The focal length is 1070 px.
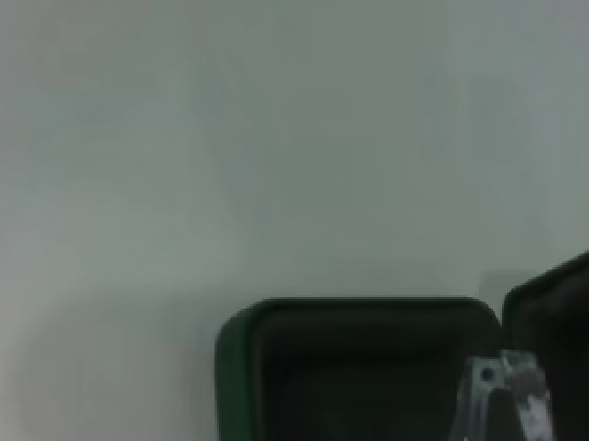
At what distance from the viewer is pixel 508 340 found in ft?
0.778

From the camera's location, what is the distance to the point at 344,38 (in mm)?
265

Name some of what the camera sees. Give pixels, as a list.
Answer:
- clear glasses (538, 418)

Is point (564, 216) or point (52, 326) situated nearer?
point (52, 326)

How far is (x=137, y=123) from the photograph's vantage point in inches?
9.20

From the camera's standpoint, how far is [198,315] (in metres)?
0.228

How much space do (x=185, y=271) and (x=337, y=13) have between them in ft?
0.262

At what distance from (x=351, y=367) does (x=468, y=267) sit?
51 mm

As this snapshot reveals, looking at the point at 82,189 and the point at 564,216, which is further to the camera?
the point at 564,216

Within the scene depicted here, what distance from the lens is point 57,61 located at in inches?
9.03

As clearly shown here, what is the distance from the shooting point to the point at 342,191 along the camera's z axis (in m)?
0.252

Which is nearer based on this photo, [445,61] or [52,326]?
[52,326]

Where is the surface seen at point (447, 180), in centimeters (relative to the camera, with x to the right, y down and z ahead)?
(3.8, -1.0, 26.7)

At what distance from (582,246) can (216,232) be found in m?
0.103

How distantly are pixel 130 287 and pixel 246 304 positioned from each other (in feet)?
0.085

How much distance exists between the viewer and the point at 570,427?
0.214 m

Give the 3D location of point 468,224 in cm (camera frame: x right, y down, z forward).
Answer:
(4.3, 0.1, 26.6)

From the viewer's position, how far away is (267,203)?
0.242 meters
